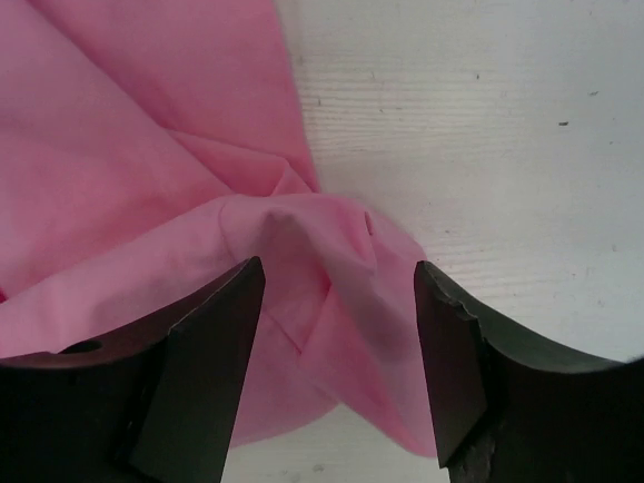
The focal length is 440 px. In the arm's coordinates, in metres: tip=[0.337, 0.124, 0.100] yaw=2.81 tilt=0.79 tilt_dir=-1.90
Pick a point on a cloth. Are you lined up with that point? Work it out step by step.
Cloth: pixel (157, 168)
Spot straight below the gripper: (340, 259)
Offset right in the image ~ -0.083 m
Offset up in the image ~ 0.036 m
Image right, in the arm's axes = (cos(yaw), sin(yaw)) = (cos(2.81), sin(2.81)) = (-0.946, 0.326)
Image up, in the arm's axes = (-sin(yaw), cos(yaw)) = (-0.326, -0.946)
Move = offset right * image right + offset up * image up = -0.083 * (-0.946, 0.326) + 0.036 * (-0.326, -0.946) = (0.067, -0.061) m
Goal = tip + move = (0.337, 0.124) + (0.067, -0.061) = (0.404, 0.063) m
Distance to move = sqrt(0.067**2 + (-0.061)**2) = 0.091 m
Lined up (within 0.02 m)? 0.091 >= 0.02, so no
